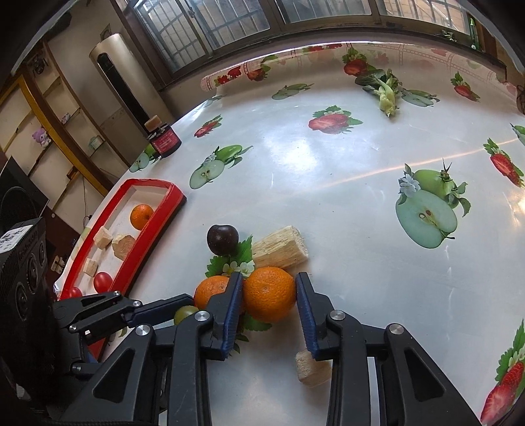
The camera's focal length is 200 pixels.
From this photo, how wide is the dark fruit located at x=223, y=237 (metres)? 0.028m
The dark fruit located at x=223, y=237 and the small orange located at x=141, y=213: which is further from the camera? the small orange
Camera distance of the red fruit located at x=358, y=65 (metres)? 0.317m
